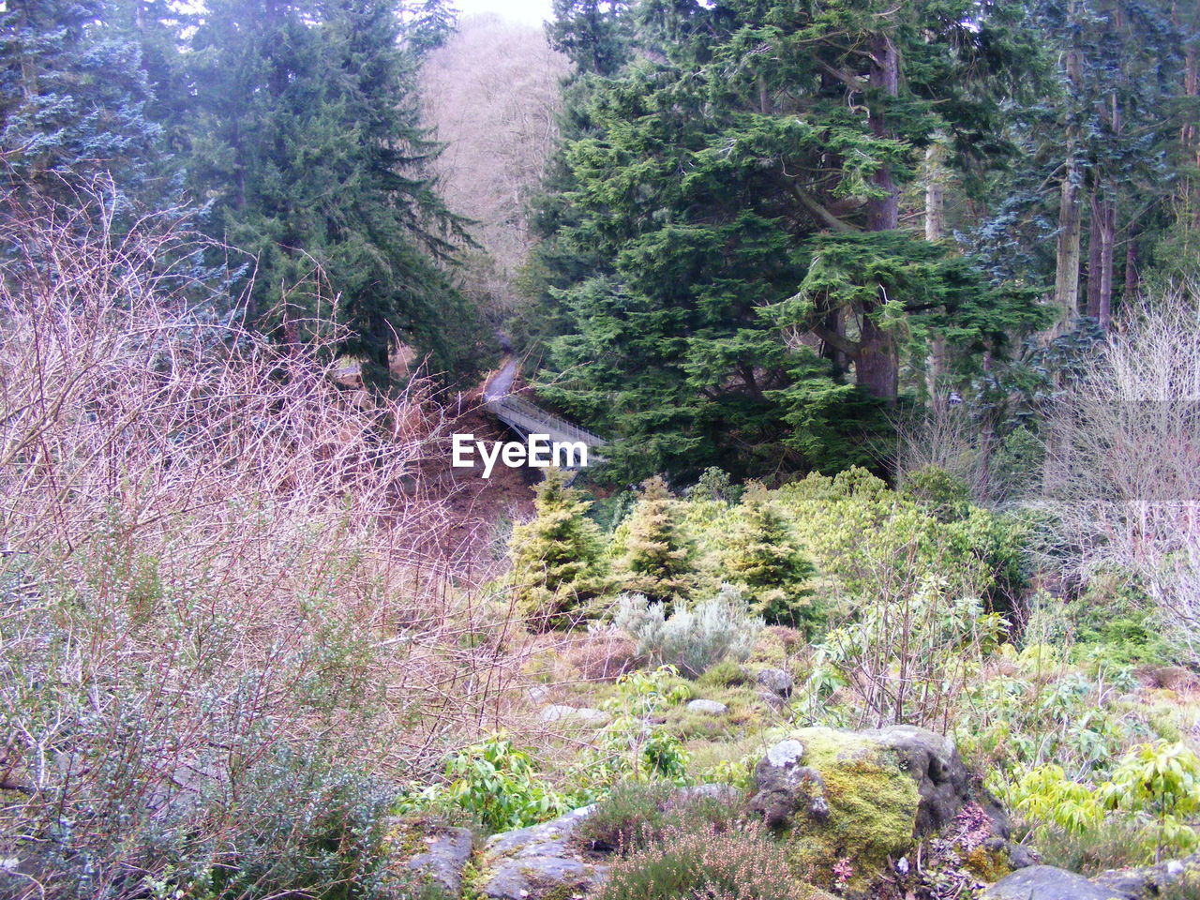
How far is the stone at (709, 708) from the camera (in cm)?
664.1
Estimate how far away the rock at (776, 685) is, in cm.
705.5
